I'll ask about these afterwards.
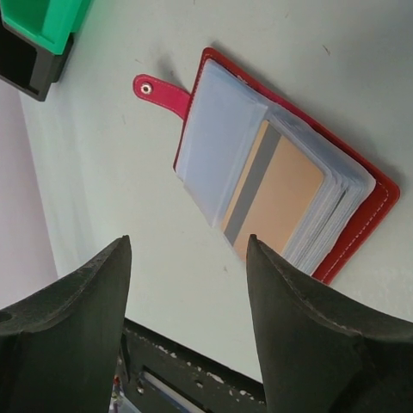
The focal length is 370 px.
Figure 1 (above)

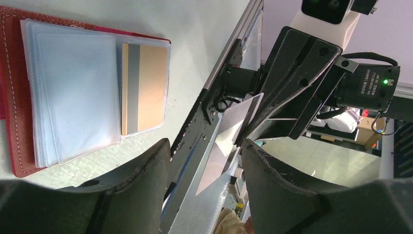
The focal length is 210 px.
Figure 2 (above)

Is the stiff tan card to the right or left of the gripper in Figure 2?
left
